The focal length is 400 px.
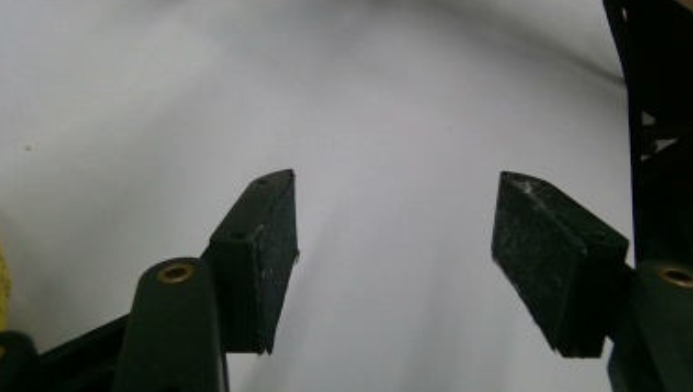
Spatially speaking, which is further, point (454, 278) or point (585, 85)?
point (585, 85)

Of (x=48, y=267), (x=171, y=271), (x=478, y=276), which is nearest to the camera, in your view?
(x=171, y=271)

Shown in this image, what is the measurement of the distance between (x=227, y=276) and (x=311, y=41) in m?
0.203

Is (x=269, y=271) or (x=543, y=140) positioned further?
(x=543, y=140)

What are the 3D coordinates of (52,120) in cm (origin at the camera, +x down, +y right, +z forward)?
(-3.3, -12.7, 17.5)

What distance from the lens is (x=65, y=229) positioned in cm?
15.7

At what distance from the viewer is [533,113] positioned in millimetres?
281

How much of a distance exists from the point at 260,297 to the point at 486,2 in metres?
0.335

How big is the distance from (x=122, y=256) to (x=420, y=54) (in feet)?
0.709

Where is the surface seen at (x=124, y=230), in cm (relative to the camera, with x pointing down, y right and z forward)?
(1.4, -9.0, 16.3)

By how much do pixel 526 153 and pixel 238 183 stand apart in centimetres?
18.6

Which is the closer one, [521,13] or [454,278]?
[454,278]

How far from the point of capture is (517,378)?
7.34 inches

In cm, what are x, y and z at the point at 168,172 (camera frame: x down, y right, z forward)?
(-1.1, -7.9, 18.0)

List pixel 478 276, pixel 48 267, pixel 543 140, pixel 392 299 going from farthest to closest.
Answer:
pixel 543 140
pixel 478 276
pixel 392 299
pixel 48 267

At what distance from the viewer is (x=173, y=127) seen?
0.190 m

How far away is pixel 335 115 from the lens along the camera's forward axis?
225 mm

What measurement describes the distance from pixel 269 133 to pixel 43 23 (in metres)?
0.119

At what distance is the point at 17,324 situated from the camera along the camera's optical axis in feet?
0.455

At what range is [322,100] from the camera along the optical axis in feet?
0.742

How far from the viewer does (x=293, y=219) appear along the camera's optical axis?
106 millimetres

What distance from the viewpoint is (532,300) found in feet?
0.285

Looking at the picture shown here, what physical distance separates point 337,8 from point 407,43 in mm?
52
